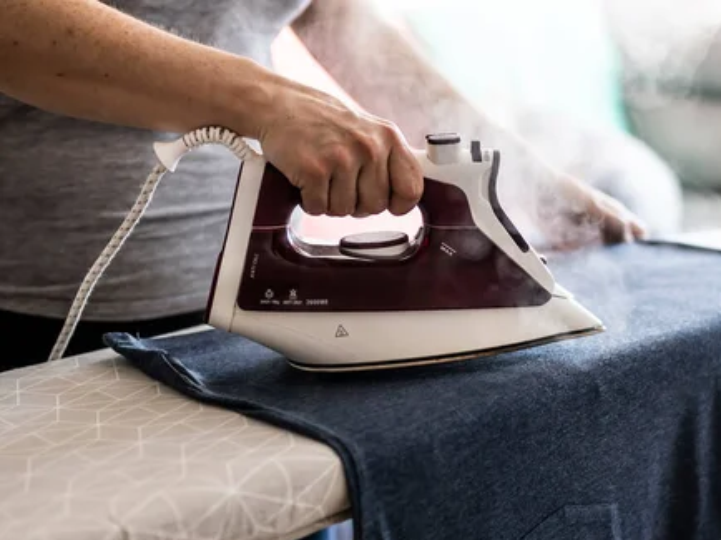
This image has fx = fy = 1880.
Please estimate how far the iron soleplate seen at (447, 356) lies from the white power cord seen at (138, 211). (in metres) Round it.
0.3 m

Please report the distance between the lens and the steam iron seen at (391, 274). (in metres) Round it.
1.5 m

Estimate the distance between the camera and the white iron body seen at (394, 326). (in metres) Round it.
1.4 m

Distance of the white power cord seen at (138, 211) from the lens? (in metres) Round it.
1.5 m

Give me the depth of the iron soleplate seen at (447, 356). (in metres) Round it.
1.5 m

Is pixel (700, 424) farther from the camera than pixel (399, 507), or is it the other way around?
Pixel (700, 424)

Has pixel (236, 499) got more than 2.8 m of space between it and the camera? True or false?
False

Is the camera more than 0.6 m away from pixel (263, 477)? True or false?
True

